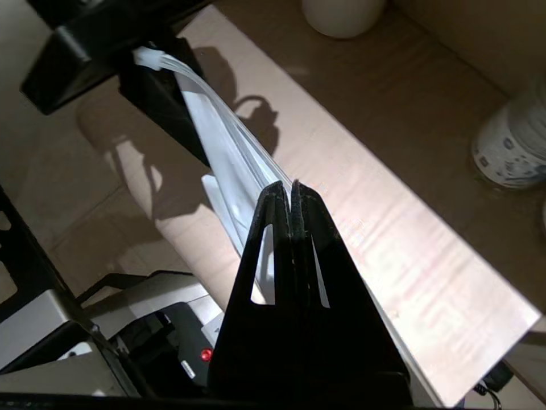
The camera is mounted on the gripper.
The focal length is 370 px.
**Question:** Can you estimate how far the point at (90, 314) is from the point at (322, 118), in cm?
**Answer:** Just about 80.1 cm.

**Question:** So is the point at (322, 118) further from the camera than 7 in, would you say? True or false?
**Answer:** true

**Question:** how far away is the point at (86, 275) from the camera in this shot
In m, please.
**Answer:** Approximately 1.228 m.

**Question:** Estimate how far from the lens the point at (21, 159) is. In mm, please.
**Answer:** It's roughly 1419 mm from the lens.

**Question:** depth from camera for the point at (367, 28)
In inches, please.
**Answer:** About 16.2 in from the camera.

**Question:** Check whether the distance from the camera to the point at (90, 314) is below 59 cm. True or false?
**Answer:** false

